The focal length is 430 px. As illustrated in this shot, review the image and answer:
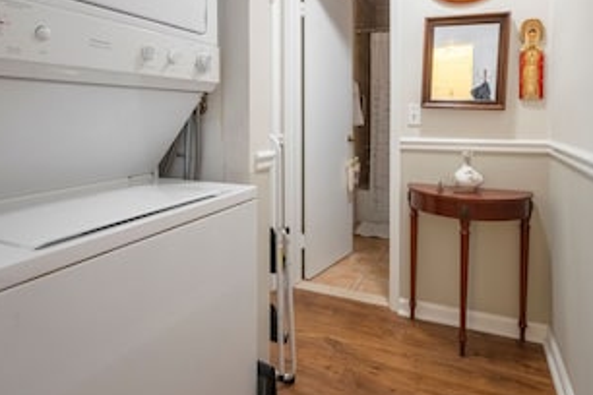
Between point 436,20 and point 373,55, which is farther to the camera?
point 373,55

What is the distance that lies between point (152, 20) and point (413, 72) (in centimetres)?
156

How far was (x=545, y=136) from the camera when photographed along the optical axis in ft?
6.61

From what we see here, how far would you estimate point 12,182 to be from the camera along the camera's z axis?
40.7 inches

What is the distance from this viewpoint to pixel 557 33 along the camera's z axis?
1.76m

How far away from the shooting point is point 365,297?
2.65 meters

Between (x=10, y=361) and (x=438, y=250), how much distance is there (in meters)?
2.02

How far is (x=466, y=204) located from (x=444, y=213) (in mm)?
115

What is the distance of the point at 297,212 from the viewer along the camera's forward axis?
2.76 meters

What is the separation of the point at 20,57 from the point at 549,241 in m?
2.19

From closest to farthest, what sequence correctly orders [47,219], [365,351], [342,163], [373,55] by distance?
[47,219] → [365,351] → [342,163] → [373,55]

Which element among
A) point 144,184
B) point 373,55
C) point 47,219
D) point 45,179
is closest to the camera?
point 47,219

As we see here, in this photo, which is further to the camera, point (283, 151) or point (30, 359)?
point (283, 151)

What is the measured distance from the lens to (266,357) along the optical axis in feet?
5.36

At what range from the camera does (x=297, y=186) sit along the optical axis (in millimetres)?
2740

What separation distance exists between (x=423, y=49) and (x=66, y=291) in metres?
2.02

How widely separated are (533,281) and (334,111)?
1.64m

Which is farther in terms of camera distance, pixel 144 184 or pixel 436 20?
pixel 436 20

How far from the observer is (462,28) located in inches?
81.4

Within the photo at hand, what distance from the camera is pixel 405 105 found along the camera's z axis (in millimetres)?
2289

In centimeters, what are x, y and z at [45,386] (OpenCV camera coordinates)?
(-39, 29, 74)

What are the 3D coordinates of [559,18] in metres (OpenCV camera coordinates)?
(1.16, -0.80, 1.71)
